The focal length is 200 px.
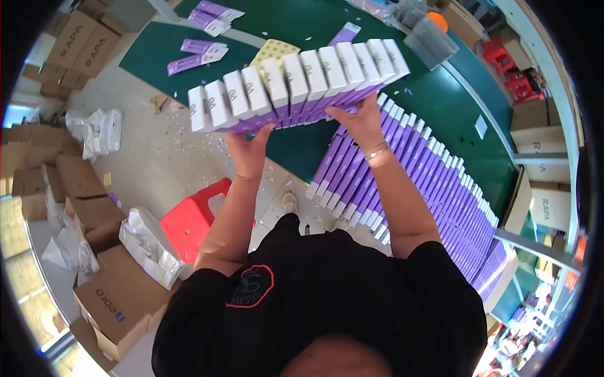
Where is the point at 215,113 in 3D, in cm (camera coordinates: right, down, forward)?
(-8.5, -8.3, 18.6)

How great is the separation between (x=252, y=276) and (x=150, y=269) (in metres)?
1.461

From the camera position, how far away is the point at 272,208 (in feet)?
4.268

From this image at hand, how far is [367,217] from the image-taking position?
1.644 ft

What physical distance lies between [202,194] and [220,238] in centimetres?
65.9

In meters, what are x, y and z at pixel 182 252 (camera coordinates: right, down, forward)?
(-0.618, 0.348, 0.909)

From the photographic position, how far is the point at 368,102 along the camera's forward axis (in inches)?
12.21

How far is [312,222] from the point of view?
1.283 m

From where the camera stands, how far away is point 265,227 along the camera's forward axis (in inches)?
51.51

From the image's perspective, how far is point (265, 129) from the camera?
347mm

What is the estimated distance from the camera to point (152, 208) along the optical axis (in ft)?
4.478

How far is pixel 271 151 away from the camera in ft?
1.909

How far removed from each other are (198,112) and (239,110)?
0.050 metres

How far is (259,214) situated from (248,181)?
3.160ft

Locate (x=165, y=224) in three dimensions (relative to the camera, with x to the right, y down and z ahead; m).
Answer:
(-0.685, 0.181, 0.856)

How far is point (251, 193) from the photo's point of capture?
37.6cm
